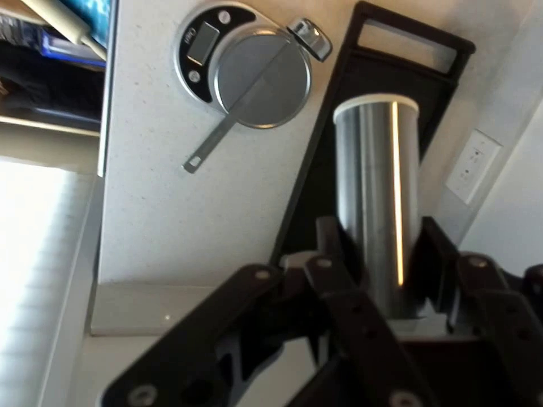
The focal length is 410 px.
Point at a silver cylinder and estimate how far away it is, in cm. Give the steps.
Position in the image: (378, 193)
Endpoints: (336, 207), (418, 205)
Span in the image = sqrt((418 - 336)**2 + (207 - 205)**2) = 82 px
Physical span ~ 3.1 cm
Depth = focal length * physical span / span in the image = 410 * 3.1 / 82 = 15.5 cm
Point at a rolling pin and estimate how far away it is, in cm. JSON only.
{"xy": [56, 20], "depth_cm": 101.5}
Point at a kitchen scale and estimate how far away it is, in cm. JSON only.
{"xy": [242, 68], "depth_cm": 58.5}
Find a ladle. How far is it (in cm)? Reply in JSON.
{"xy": [220, 133], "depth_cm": 62.1}
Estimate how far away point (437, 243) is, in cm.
14.7
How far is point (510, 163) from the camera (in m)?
0.721
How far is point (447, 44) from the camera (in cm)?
67.6
